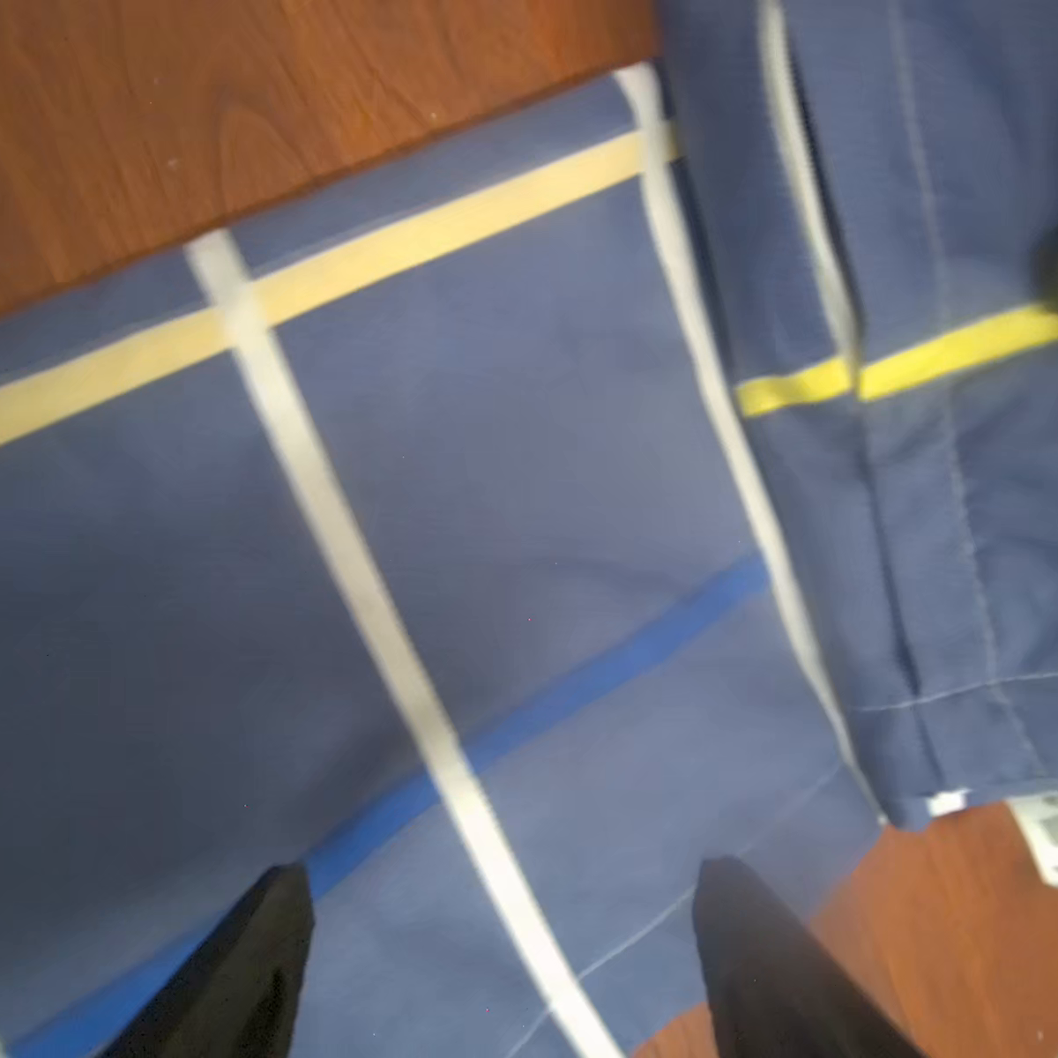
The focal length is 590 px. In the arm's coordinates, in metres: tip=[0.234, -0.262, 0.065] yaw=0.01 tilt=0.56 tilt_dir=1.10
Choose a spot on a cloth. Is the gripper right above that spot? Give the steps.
Cloth: pixel (330, 553)
Where the gripper would land: (455, 762)
Gap right in the image ~ -0.029 m
Gap up in the image ~ 0.047 m
Image right, in the arm's axes = (cos(yaw), sin(yaw)) = (cos(0.01), sin(0.01)) = (1.000, 0.010)
Image up, in the arm's axes = (-sin(yaw), cos(yaw)) = (-0.010, 1.000)
Move = gap right * image right + gap up * image up = -0.029 * (1.000, 0.010) + 0.047 * (-0.010, 1.000) = (-0.029, 0.047) m
New position = tip + move = (0.234, -0.262) + (-0.029, 0.047) = (0.205, -0.215) m
Length of the move = sqrt((-0.029)**2 + 0.047**2) = 0.055 m
Lined up (within 0.02 m)? 0.055 >= 0.02, so no
